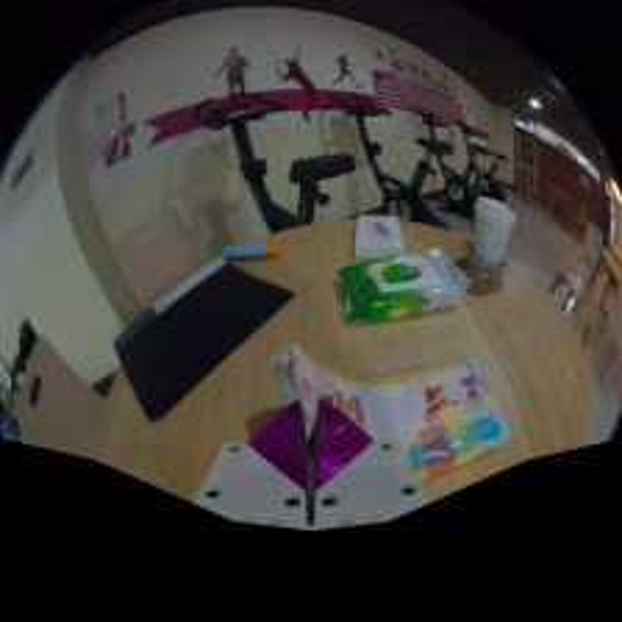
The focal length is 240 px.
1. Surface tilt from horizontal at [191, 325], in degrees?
3°.
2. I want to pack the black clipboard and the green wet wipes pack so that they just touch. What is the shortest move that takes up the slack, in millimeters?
82 mm.
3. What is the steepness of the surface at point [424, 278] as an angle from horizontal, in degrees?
3°.
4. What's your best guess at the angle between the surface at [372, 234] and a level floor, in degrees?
2°.
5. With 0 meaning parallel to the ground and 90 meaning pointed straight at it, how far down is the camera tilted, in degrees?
42°.
